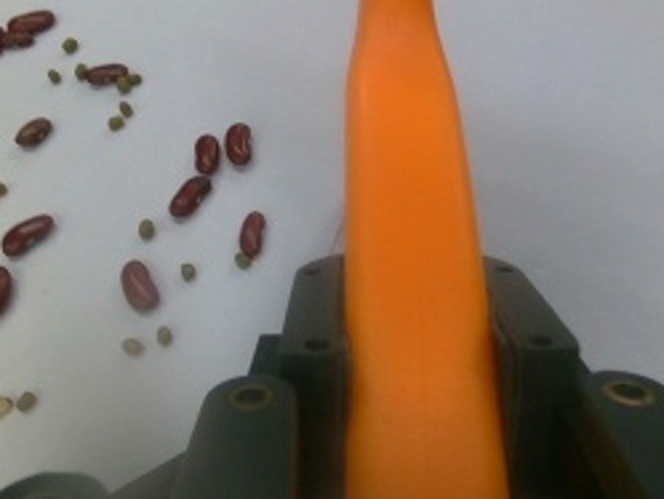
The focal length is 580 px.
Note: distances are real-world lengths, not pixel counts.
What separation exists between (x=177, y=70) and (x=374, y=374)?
164mm

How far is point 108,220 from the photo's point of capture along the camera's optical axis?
0.179 metres

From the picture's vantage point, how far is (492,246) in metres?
0.167

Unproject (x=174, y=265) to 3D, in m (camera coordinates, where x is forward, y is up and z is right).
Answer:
(0.170, -0.005, -0.046)

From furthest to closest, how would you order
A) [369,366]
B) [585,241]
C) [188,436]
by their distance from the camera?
[585,241] → [188,436] → [369,366]

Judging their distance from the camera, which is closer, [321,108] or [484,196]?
[484,196]

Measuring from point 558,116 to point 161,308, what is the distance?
0.456ft

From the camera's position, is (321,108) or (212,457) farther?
(321,108)

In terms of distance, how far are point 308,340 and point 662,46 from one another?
0.191 metres

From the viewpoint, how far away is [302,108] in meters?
0.197

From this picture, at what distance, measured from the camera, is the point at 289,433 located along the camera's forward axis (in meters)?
0.064

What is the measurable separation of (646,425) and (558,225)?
0.115m

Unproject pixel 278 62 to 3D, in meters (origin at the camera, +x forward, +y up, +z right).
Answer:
(0.208, 0.066, -0.019)

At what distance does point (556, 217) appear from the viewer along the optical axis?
17.0 cm

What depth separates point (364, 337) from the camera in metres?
0.083

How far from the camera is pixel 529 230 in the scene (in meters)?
0.169

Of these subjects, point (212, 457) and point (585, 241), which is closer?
point (212, 457)

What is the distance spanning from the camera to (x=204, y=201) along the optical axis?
18.0 centimetres

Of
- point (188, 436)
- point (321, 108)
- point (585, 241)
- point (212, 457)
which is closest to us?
point (212, 457)

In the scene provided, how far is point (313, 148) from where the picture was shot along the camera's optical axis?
0.188 metres

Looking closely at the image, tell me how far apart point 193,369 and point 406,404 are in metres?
0.091

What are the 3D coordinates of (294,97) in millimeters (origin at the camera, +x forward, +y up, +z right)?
(199, 52, -12)

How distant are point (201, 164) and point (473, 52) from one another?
0.103 meters
